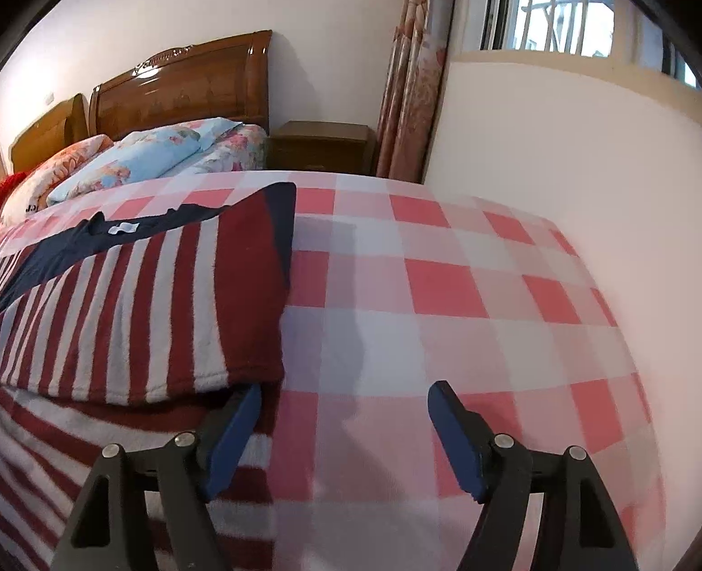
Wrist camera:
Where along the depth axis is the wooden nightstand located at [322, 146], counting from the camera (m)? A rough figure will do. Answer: Approximately 1.20 meters.
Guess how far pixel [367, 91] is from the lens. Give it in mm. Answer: It's 1245 millimeters away.
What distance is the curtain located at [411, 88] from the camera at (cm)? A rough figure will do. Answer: The curtain located at [411, 88] sits about 90 centimeters away.
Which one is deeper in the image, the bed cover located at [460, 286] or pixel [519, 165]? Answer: Pixel [519, 165], by depth.
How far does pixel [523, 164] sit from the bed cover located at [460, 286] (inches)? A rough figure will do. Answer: Looks like 14 inches.
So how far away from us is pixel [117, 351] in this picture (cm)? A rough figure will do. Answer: It's about 12 centimeters away.
